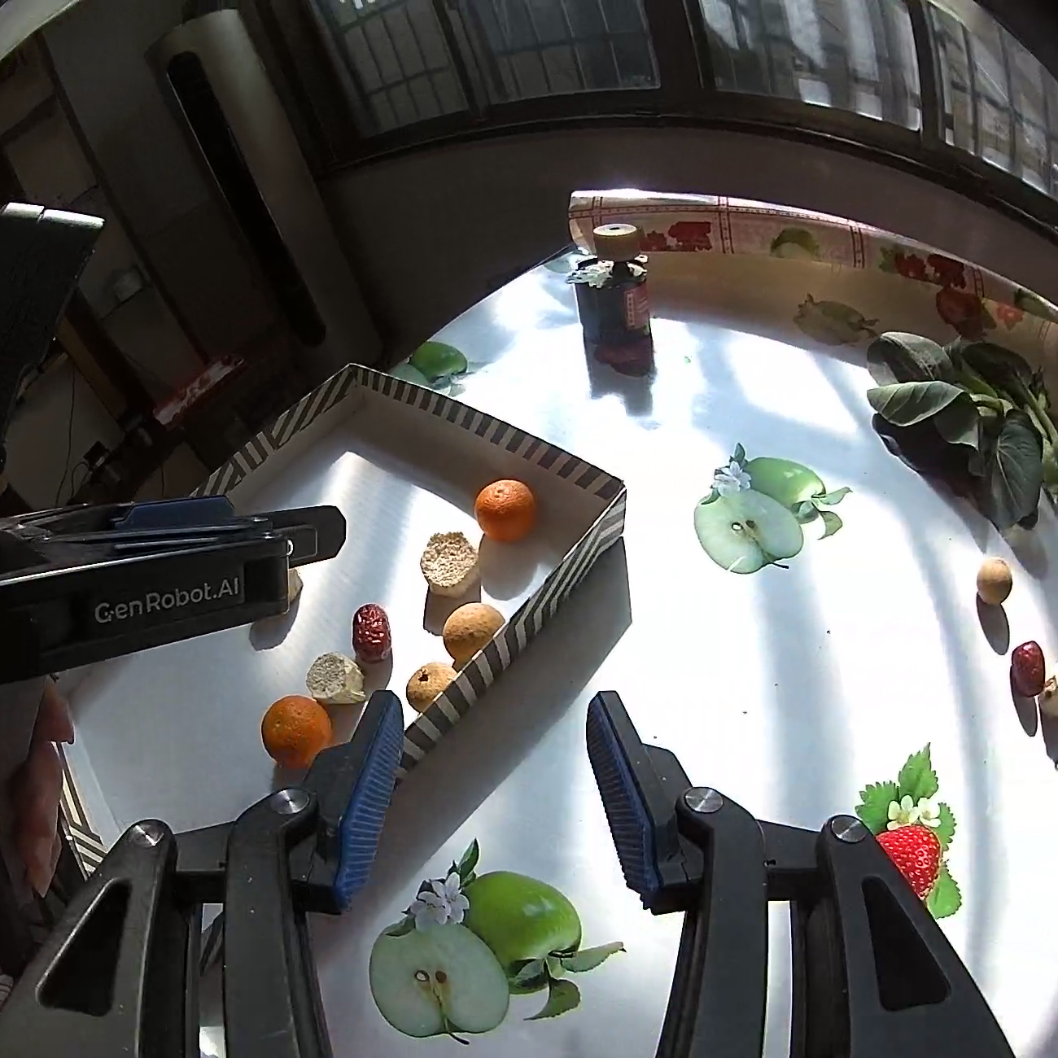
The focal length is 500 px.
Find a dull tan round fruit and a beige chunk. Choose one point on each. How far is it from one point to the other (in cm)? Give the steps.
Dull tan round fruit: pixel (475, 622), depth: about 21.0 cm
Beige chunk: pixel (448, 563), depth: about 24.0 cm
Difference in the image plane: about 2.9 cm
Depth difference = 24.0 - 21.0 = 3.0 cm
Straight-line distance = sqrt(difference in the image plane^2 + depth difference^2) = sqrt(2.9^2 + 3.0^2) = 4.2 cm
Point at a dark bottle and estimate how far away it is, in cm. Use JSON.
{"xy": [606, 281], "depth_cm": 31.6}
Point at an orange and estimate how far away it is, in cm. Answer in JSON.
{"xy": [295, 725], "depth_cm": 19.8}
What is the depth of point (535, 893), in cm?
16.5
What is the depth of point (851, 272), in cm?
32.1
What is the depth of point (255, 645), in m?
0.256
